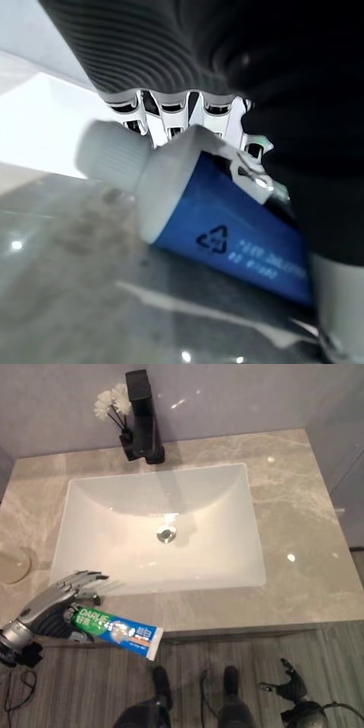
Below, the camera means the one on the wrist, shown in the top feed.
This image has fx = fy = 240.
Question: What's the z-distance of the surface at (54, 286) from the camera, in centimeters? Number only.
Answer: 9.7

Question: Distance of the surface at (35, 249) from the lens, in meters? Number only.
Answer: 0.109

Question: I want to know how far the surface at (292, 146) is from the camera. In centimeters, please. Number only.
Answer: 5.9

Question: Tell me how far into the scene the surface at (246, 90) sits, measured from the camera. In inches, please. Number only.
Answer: 2.5

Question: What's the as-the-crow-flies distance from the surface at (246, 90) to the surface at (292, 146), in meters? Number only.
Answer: 0.019

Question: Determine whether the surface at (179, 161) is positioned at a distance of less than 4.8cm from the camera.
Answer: No.

